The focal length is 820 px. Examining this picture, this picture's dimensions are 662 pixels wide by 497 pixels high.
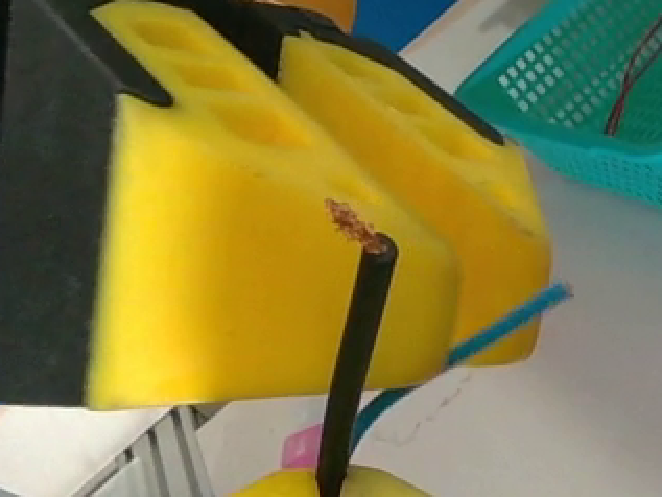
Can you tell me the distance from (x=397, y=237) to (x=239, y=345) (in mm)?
20

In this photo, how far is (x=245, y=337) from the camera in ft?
0.275

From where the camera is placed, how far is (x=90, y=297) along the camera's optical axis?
0.292ft

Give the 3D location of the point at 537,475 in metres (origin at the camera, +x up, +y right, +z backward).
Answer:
(-0.135, 0.123, -0.494)

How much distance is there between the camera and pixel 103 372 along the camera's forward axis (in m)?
0.087

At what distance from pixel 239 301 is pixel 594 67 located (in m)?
0.681

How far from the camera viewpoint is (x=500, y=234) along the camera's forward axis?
0.325 ft

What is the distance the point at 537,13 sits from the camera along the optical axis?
2.239 feet

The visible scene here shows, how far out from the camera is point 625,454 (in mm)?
467

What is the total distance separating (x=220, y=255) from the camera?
82 millimetres

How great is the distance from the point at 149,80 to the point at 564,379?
1.591ft

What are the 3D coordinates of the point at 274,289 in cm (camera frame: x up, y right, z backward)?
(-0.4, -0.6, -8.2)

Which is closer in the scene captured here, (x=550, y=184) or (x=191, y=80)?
(x=191, y=80)

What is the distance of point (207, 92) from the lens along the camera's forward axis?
3.79 inches

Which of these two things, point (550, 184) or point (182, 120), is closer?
point (182, 120)

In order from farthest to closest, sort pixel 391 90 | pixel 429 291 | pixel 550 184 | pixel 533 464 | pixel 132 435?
pixel 132 435 > pixel 550 184 > pixel 533 464 > pixel 391 90 > pixel 429 291

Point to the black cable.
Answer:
(356, 370)

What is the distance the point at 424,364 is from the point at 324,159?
0.98 inches
